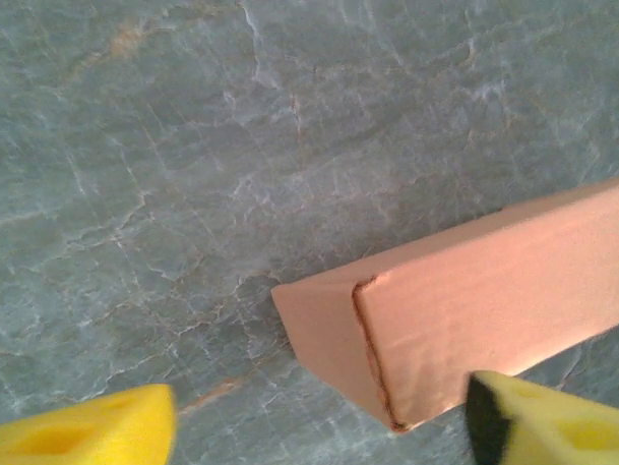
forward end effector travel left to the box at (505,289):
29 millimeters
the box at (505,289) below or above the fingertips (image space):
above
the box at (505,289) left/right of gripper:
right
